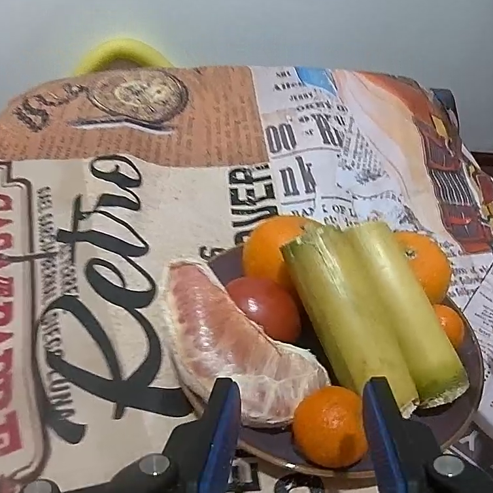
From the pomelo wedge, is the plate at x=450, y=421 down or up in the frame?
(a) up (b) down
b
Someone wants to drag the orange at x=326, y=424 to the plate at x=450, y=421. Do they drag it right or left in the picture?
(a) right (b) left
a
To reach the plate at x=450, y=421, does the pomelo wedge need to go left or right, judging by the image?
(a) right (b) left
a
